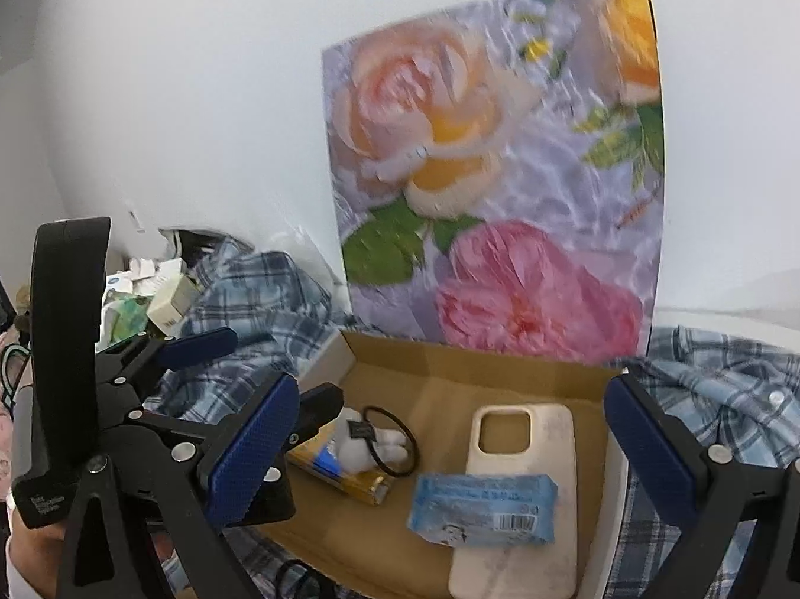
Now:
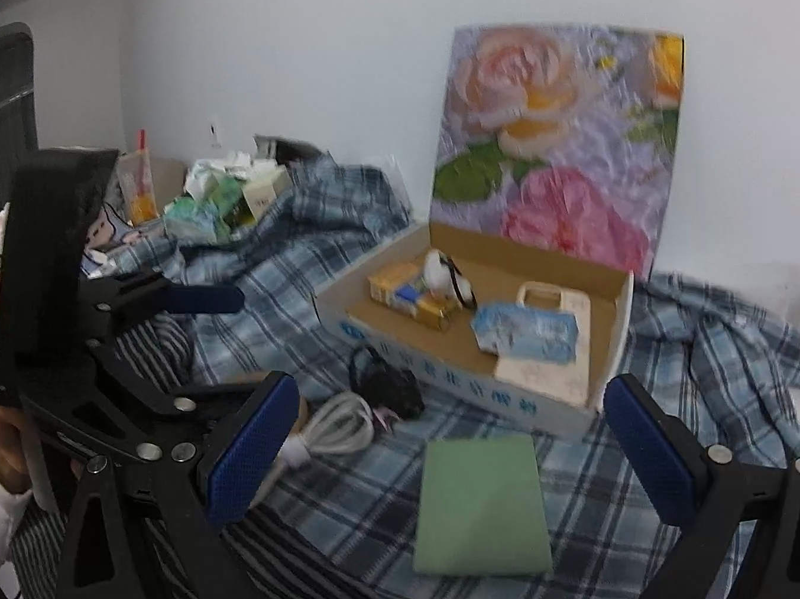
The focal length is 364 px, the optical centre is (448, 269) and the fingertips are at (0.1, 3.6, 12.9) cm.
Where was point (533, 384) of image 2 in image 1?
[502, 588]
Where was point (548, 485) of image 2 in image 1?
out of view
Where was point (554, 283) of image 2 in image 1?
[520, 394]
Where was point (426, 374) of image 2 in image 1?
out of view
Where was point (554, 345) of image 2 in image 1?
[521, 538]
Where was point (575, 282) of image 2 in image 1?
[548, 389]
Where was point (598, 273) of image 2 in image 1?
[576, 376]
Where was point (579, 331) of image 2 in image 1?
[559, 490]
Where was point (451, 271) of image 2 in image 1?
[368, 444]
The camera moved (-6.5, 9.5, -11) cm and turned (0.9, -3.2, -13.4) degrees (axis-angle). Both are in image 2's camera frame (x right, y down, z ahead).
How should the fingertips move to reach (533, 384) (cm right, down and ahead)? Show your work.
In image 1: (502, 588)
Lens distortion: too large to triangulate
Estimated depth ~ 24.8 cm
Right of the camera ~ 6.1 cm
Down from the camera ~ 8.3 cm
From the fingertips = (right, down, depth) - fingertips = (6.1, 8.3, 24.8) - (0.1, 3.6, 12.9) = (6.0, 4.7, 11.9) cm
Would the fingertips close on that exact spot? no
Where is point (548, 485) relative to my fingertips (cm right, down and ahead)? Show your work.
In image 1: out of view, so can't triangulate
Estimated depth ~ 18.7 cm
Right of the camera ~ 6.1 cm
Down from the camera ~ 13.2 cm
From the fingertips = (right, down, depth) - fingertips = (6.1, 13.2, 18.7) - (0.1, 3.6, 12.9) = (6.0, 9.6, 5.8) cm
Would the fingertips close on that exact spot? no
